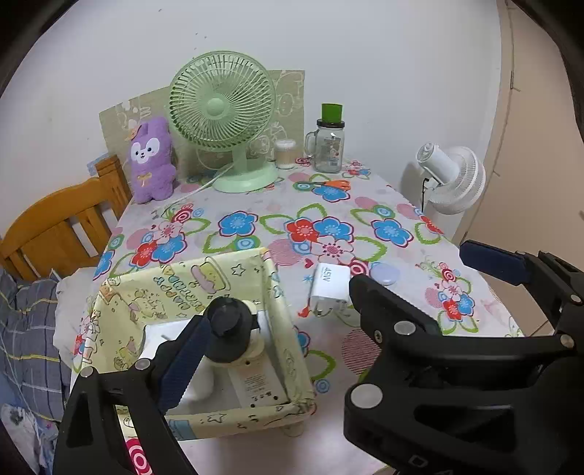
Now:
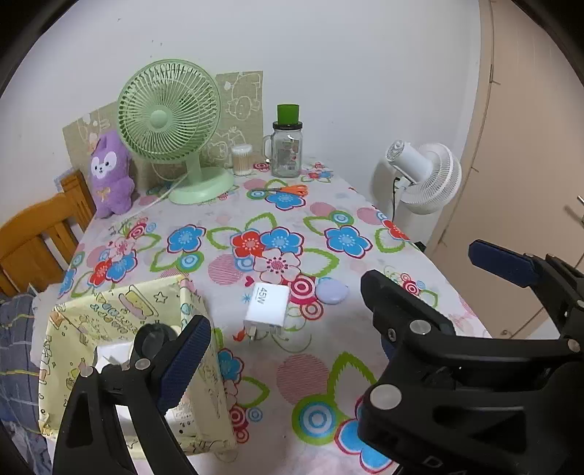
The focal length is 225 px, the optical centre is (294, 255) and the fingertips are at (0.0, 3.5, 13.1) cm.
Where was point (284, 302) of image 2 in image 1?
[347, 281]
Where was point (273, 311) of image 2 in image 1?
[339, 288]
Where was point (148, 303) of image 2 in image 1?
[222, 276]
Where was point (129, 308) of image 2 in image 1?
[199, 281]
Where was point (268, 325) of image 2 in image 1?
[334, 300]
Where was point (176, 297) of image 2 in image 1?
[254, 271]
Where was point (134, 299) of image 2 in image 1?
[208, 271]
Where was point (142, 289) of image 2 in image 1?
[219, 260]
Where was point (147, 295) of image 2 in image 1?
[224, 267]
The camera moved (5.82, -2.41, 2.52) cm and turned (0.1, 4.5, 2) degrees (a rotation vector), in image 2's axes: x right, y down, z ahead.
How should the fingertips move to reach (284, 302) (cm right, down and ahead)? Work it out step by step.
Match in image 1: (347, 281)
Lens distortion: small
Without the rotation = (347, 281) rotated by (-0.1, -4.5, -2) degrees = (330, 279)
Shift in x = 330 - 284 = 46 px
Pixels from centre = 330 - 294 = 36 px
Depth = (focal length × move right - pixels from centre × move ahead) / shift = (225 × 5.82 - 36 × 2.52) / 46 = (1309.5 - 90.72) / 46 = 1218.78 / 46 = 26.5 cm
Right of the camera ≈ -1.2 cm
Down from the camera ≈ 5.7 cm
Offset = (right, down, depth) - fingertips = (-1.2, 5.7, 26.5) - (0.0, 3.5, 13.1) = (-1.2, 2.2, 13.4) cm
Is that point where the fingertips would close? no
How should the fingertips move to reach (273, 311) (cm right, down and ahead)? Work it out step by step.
Match in image 1: (339, 288)
Lens distortion: small
Without the rotation = (339, 288) rotated by (-0.1, -4.5, -2) degrees = (322, 287)
Shift in x = 322 - 273 = 49 px
Pixels from centre = 322 - 294 = 28 px
Depth = (focal length × move right - pixels from centre × move ahead) / shift = (225 × 5.82 - 28 × 2.52) / 49 = (1309.5 - 70.56) / 49 = 1238.94 / 49 = 25.3 cm
Right of the camera = (x - centre x) × depth / focal length = (273 - 294) × 25.3 / 225 = -2.4 cm
Down from the camera = (y - centre y) × depth / focal length = (311 - 255) × 25.3 / 225 = 6.3 cm
Offset = (right, down, depth) - fingertips = (-2.4, 6.3, 25.3) - (0.0, 3.5, 13.1) = (-2.4, 2.8, 12.2) cm
Is that point where the fingertips would close? no
